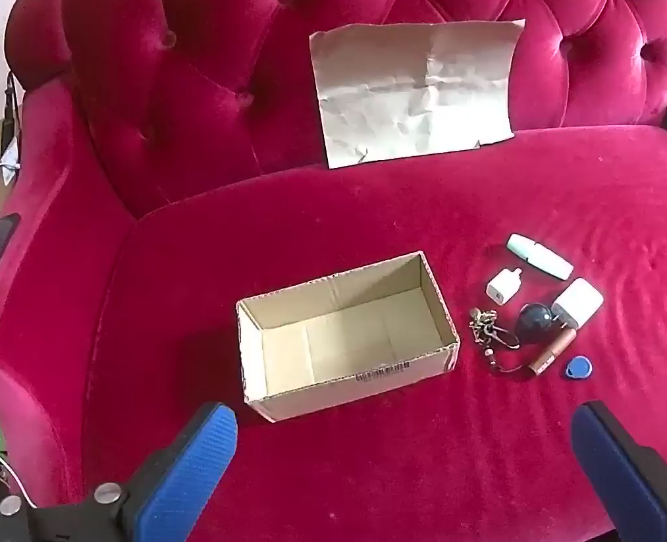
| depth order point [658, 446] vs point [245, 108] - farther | point [245, 108] |
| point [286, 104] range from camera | 601 mm |
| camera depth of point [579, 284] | 414 mm |
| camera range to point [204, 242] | 603 mm |
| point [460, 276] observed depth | 480 mm |
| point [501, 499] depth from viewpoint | 335 mm |
